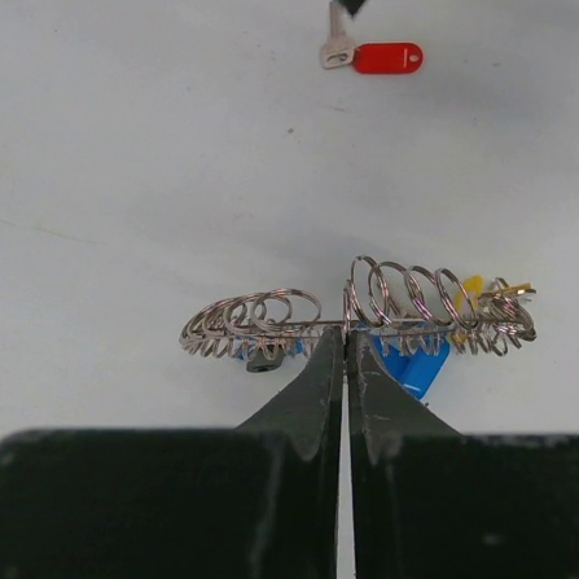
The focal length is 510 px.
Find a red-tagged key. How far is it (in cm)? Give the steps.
Location: (374, 57)
Edges: (354, 58), (422, 58)
Size in pixels = 422 - 354 = 68 px
Actual size ≈ 4.7 cm
Depth = focal length × actual size / size in pixels = 510 × 4.7 / 68 = 35.2 cm
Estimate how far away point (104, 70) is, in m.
0.386
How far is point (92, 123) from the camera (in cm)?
38.2
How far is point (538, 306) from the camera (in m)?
0.310
